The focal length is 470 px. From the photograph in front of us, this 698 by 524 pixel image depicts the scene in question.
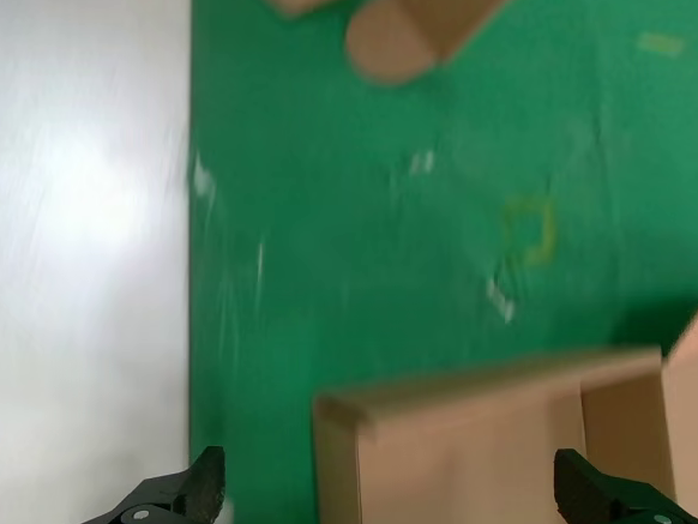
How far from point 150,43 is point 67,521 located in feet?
0.652

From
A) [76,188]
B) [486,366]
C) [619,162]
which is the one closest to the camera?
[76,188]

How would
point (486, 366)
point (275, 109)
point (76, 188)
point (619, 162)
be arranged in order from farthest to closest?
1. point (619, 162)
2. point (486, 366)
3. point (275, 109)
4. point (76, 188)

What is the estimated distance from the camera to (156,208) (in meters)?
0.201

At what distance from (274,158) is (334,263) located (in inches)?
2.26

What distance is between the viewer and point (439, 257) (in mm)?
255

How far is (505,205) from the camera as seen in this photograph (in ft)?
0.907

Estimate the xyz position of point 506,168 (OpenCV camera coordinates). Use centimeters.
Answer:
(9.4, -5.6, 28.0)

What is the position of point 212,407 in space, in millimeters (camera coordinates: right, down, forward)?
(-59, 63, 202)

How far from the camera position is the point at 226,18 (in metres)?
0.221

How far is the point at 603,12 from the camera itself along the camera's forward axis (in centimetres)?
33.0

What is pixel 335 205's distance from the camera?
0.233 m

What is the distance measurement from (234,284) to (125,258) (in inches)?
1.81

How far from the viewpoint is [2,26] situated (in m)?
0.185

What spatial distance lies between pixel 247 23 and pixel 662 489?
0.323m

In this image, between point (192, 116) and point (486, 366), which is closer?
point (192, 116)

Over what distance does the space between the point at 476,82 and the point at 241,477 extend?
0.810ft

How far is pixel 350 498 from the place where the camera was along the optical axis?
17.1 centimetres

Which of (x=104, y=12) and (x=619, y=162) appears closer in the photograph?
(x=104, y=12)

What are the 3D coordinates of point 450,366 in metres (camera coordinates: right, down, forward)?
(0.054, 0.056, 0.252)

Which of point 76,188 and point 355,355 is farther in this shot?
point 355,355

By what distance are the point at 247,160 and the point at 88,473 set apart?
0.478 feet

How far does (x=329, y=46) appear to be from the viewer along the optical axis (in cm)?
24.1
